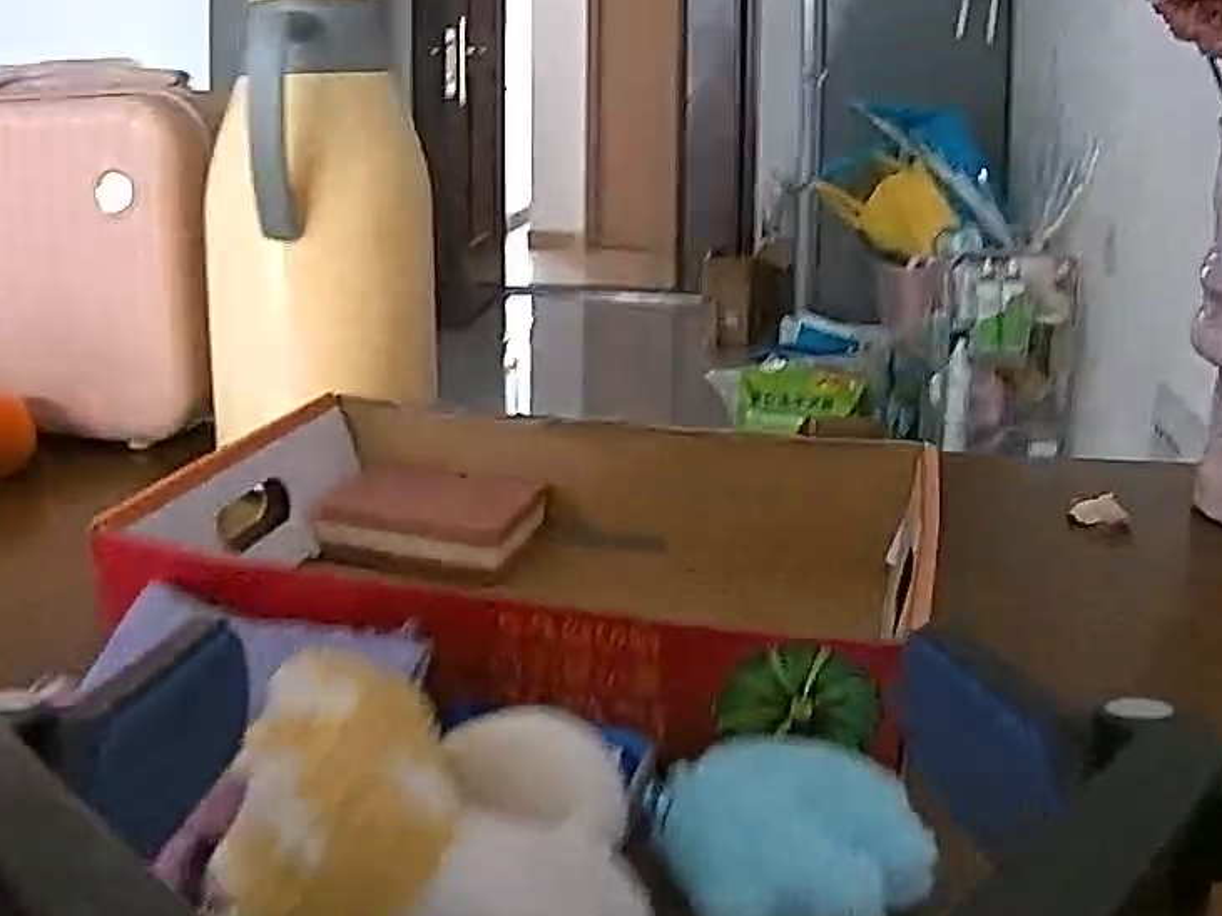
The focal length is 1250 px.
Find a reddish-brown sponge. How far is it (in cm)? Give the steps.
Position in the image: (430, 522)
Edges: (318, 505), (533, 534)
Span in pixels = √((533 − 318)² + (534 − 505)²) = 217 px
True span ≈ 11.4 cm
Depth = focal length × true span / span in pixels = 1250 × 11.4 / 217 = 65.7 cm
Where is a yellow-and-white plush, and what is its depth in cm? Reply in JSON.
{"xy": [351, 814], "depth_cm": 27.6}
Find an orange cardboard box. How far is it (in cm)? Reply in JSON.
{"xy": [577, 631], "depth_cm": 42.8}
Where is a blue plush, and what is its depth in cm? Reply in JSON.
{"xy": [794, 839], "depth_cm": 34.7}
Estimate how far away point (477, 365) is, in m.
4.127
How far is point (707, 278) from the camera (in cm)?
443.8
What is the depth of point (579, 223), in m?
5.396
